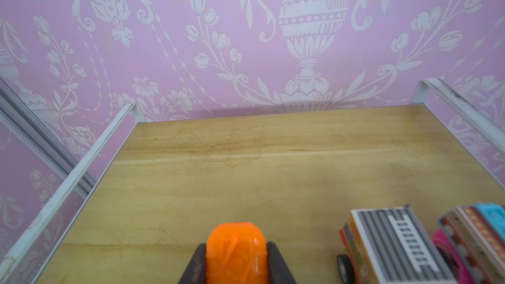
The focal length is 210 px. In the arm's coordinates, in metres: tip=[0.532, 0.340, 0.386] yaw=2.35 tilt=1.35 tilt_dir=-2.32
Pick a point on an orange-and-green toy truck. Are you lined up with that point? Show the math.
Orange-and-green toy truck: pixel (393, 264)
Going straight down, the gripper lands at: (235, 255)
Gap right in the picture ≈ 0.062 m
Gap up in the picture ≈ -0.009 m
Picture right, in the arm's axes = (cos(yaw), sin(yaw)) = (cos(2.35), sin(2.35)) = (-0.703, 0.711)
Picture up, in the arm's axes = (-sin(yaw), cos(yaw)) = (-0.711, -0.703)
Move = gap right × picture right + gap up × picture up = 0.062 × (-0.703, 0.711) + (-0.009) × (-0.711, -0.703) = (-0.037, 0.050) m
New position = tip + move = (0.532, 0.340) + (-0.037, 0.050) = (0.495, 0.390) m
Distance to move = √((-0.037)² + 0.050²) = 0.062 m
Lined up (within 0.02 m)? 0.062 ≥ 0.02, so no
